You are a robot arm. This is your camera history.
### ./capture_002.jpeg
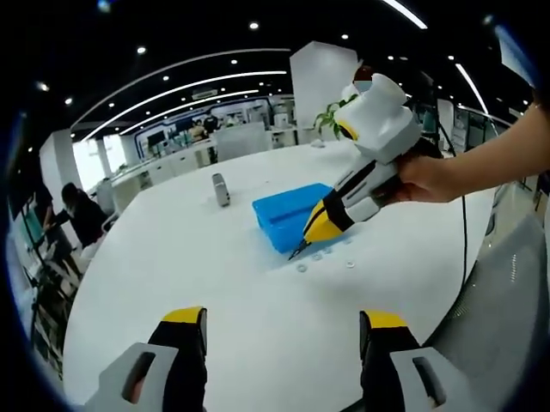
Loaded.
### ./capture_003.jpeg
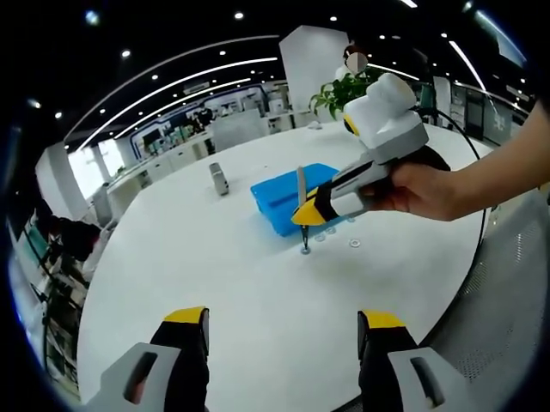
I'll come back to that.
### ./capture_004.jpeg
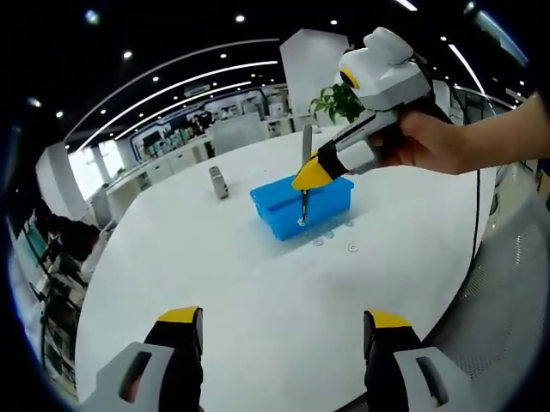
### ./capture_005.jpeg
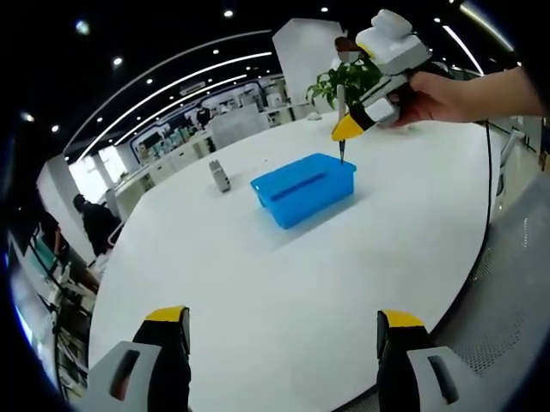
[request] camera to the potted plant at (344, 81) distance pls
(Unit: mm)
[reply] 507mm
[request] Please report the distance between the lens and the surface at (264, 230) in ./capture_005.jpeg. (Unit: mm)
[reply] 309mm
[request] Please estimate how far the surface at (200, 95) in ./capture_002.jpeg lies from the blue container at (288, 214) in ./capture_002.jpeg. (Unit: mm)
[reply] 5326mm
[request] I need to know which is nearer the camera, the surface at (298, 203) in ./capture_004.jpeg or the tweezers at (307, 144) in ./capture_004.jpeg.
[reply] the tweezers at (307, 144) in ./capture_004.jpeg
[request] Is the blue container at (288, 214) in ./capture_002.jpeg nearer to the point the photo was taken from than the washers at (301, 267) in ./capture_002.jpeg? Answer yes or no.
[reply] no
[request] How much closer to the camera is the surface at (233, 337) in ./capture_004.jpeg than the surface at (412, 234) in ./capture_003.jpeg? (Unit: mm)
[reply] 62mm
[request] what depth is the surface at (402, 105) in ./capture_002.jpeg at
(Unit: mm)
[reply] 117mm
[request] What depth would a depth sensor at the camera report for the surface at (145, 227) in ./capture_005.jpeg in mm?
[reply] 480mm
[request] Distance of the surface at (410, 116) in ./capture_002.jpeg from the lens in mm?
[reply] 115mm
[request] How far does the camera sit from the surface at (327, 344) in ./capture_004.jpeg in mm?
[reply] 158mm
